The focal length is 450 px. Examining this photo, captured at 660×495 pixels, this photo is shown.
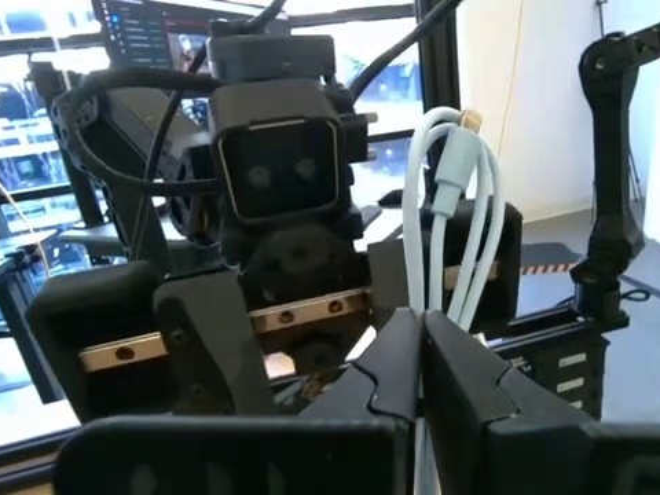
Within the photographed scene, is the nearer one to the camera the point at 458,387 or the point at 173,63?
the point at 458,387

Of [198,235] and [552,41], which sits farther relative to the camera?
[552,41]

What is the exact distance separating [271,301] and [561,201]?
12.344ft

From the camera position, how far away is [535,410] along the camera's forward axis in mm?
58

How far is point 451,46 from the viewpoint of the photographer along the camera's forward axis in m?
0.496

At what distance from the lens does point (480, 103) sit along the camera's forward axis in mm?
3057

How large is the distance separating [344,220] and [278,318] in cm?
5.0

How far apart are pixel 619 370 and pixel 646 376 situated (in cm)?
10.3

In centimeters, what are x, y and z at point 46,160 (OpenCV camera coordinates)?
(-190.3, -58.8, 318.7)

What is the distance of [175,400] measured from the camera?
183 mm

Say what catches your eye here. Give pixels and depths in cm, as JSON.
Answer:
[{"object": "plug", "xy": [459, 151], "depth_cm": 12.3}]

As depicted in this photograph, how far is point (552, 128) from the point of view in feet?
10.516

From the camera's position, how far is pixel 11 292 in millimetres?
1951

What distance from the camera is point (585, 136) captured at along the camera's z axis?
324.9cm

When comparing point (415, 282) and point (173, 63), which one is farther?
point (173, 63)

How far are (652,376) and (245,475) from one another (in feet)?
7.272

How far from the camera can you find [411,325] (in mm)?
93

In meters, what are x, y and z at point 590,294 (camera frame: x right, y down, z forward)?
(0.395, 0.072, 0.637)
